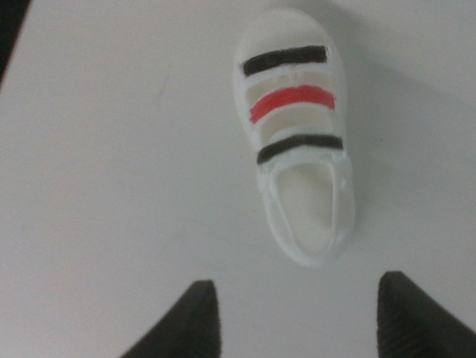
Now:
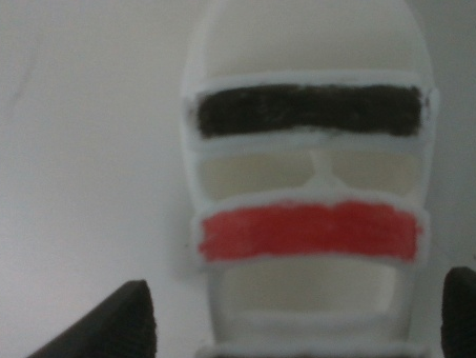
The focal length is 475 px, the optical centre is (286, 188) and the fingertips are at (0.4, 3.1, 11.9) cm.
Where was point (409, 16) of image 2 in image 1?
[316, 22]
